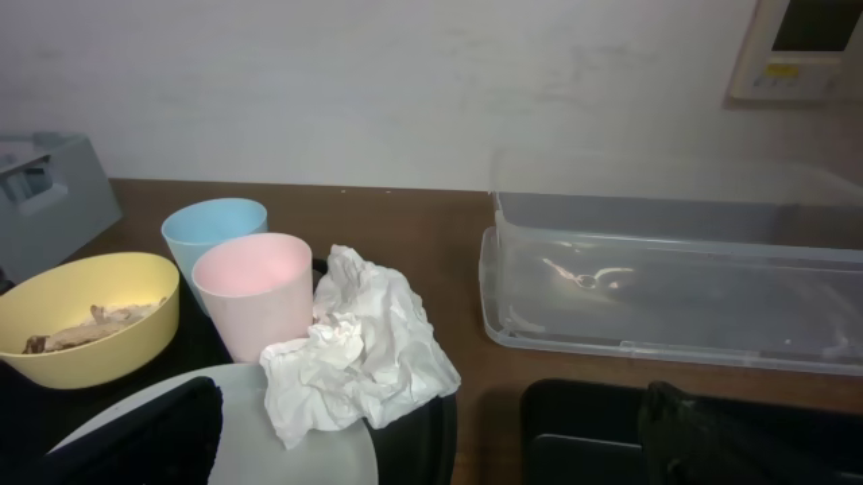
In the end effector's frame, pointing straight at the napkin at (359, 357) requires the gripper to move down.
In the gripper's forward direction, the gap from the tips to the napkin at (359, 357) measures 6.0 in.
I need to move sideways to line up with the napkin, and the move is 1.8 in left.
